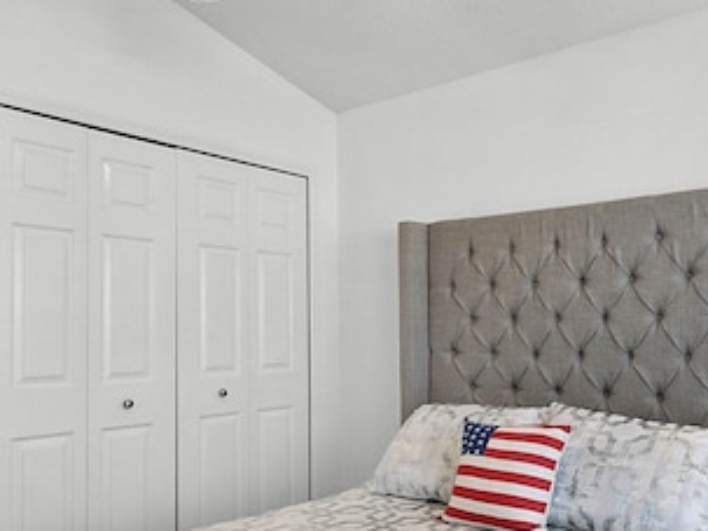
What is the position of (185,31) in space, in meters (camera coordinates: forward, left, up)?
(3.12, 0.68, 0.97)

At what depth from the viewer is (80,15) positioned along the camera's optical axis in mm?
2859

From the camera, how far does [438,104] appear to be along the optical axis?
3.12 meters

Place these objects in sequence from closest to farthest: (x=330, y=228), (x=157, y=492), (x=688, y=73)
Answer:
(x=688, y=73)
(x=157, y=492)
(x=330, y=228)

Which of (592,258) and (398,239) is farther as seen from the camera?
(398,239)

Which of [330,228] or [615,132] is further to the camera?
[330,228]

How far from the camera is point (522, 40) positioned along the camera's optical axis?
2.70 meters

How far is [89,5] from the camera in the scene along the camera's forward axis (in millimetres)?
2888

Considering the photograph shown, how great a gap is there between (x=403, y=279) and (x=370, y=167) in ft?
2.29

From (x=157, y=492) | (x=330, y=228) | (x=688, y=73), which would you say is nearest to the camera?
(x=688, y=73)

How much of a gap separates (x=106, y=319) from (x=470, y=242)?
4.74 feet

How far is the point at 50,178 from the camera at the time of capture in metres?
2.70

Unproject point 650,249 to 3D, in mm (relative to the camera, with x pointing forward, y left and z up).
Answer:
(2282, -1032, 57)

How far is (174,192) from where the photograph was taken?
9.81 feet

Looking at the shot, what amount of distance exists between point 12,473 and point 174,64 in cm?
170

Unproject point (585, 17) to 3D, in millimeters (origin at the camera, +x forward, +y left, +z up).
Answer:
(2499, -852, 895)

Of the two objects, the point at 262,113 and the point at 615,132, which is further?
the point at 262,113

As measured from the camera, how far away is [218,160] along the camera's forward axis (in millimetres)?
3148

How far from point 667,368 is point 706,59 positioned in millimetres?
1078

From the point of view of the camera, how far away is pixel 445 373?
2854 millimetres

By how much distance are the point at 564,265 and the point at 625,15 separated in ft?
3.00

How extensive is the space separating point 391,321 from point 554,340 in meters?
0.93

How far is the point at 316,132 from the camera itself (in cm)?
350
